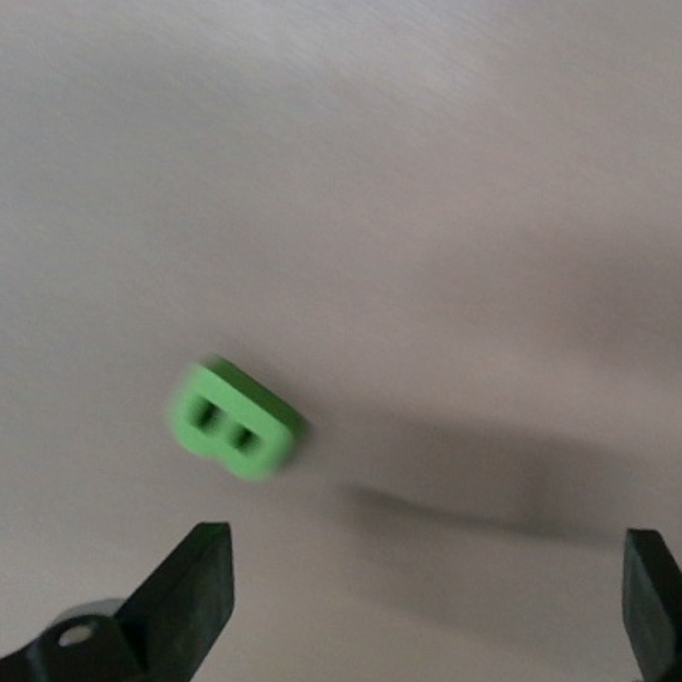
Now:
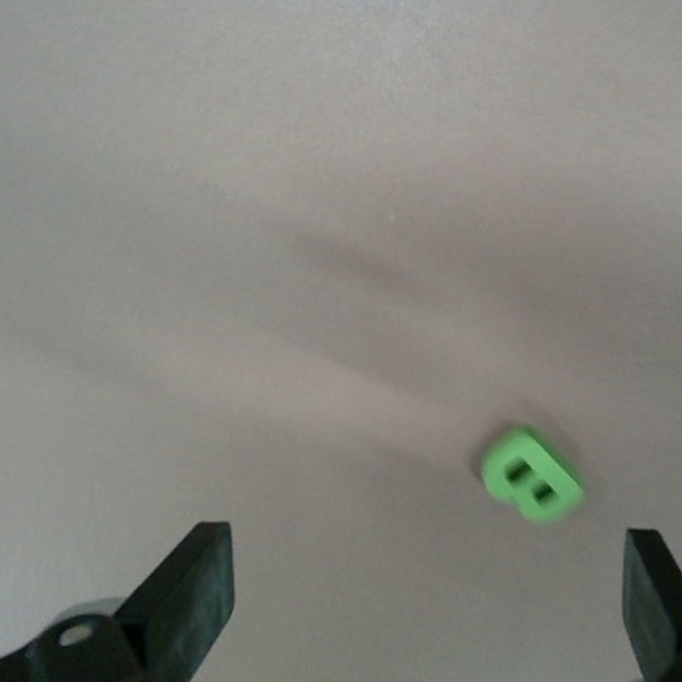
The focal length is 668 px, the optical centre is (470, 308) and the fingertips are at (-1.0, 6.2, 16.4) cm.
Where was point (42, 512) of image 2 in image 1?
out of view
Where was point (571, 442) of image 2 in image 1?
[284, 378]
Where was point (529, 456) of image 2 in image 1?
[214, 394]
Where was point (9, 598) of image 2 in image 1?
out of view
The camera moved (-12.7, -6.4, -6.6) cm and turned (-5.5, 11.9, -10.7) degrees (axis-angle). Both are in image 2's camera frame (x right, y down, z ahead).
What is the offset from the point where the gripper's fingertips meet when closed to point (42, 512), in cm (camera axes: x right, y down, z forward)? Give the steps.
In image 1: out of view, so can't triangulate
Depth by eye ≈ 23.9 cm
Right of the camera ≈ -15.5 cm
Down from the camera ≈ 7.4 cm
From the fingertips = (right, down, depth) - fingertips = (-15.5, 7.4, 23.9) - (-1.0, 6.2, 16.4) = (-14.5, 1.2, 7.5) cm
Between the fingers? no
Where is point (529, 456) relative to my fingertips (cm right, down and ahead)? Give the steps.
In image 1: (214, 394)
Lens distortion: small
Corrected for the turn = (214, 394) rotated by (5.5, -11.9, 10.7) degrees = (34, 268)
Shift in x = 34 - 529 = -495 px
Pixels from centre = 34 - 470 = -436 px
Depth = (focal length * move right - pixels from centre * move ahead) / shift = (668 * (-12.7) - (-436) * (-6.6)) / (-495) = (-8483.6 - 2877.6) / (-495) = -11361.2 / (-495) = 23.0 cm
Right of the camera = (x - centre x) * depth / focal length = (529 - 470) * 23.0 / 668 = 2.0 cm
Down from the camera = (y - centre y) * depth / focal length = (456 - 308) * 23.0 / 668 = 5.1 cm
From the fingertips = (right, down, depth) - fingertips = (2.0, 5.1, 23.0) - (-1.0, 6.2, 16.4) = (3.0, -1.1, 6.6) cm
Between the fingers? no
